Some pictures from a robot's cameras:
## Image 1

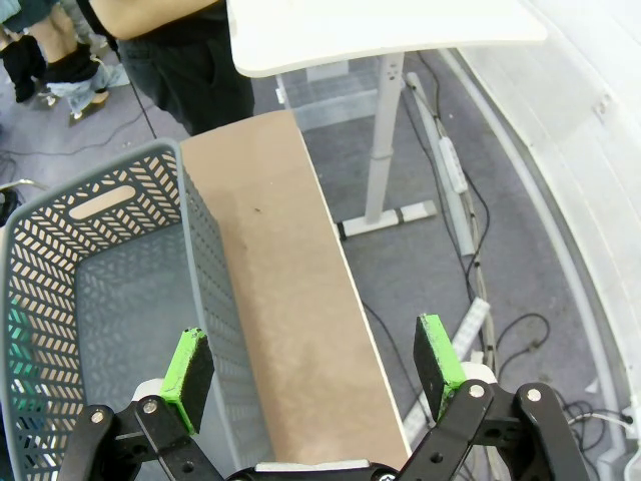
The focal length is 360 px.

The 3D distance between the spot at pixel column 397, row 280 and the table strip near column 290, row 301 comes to 3ft.
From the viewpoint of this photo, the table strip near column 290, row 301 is 1ft away.
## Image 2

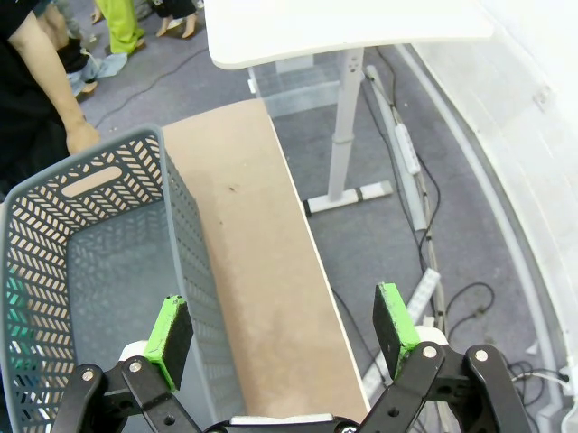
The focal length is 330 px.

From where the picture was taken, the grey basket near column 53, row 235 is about 1ft away.
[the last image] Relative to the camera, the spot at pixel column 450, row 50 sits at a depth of 4ft.
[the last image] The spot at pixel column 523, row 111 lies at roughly 3ft from the camera.
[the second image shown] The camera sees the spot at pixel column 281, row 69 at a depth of 5ft.
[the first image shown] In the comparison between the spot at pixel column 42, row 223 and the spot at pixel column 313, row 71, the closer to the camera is the spot at pixel column 42, row 223.
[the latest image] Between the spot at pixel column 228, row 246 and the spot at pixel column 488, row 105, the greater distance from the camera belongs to the spot at pixel column 488, row 105.
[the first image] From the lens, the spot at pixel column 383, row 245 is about 4ft away.
